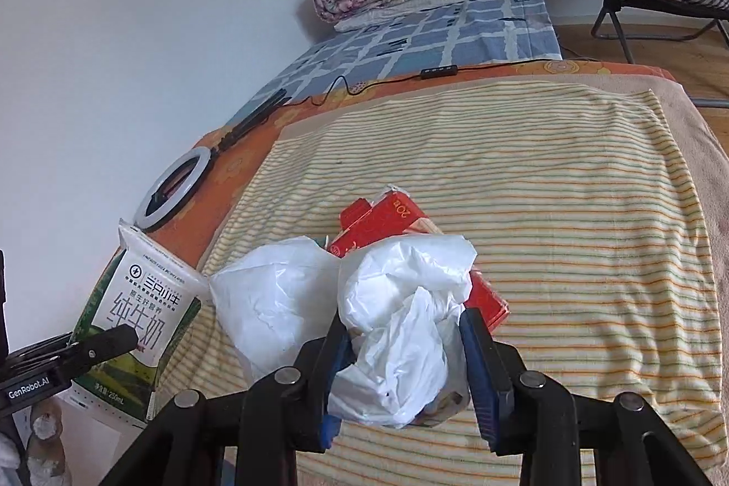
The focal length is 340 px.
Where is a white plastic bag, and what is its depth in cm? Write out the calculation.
Location: (403, 289)
Edge pixels: (347, 327), (459, 333)
Span in pixels = sqrt((459 - 347)**2 + (333 - 327)**2) = 112 px
Physical span ~ 3.6 cm
Depth = focal length * physical span / span in pixels = 340 * 3.6 / 112 = 10.9 cm
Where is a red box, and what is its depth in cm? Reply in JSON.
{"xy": [394, 214], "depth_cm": 27.0}
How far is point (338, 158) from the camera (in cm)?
44.4
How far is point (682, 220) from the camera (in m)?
0.231
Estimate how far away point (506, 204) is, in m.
0.304
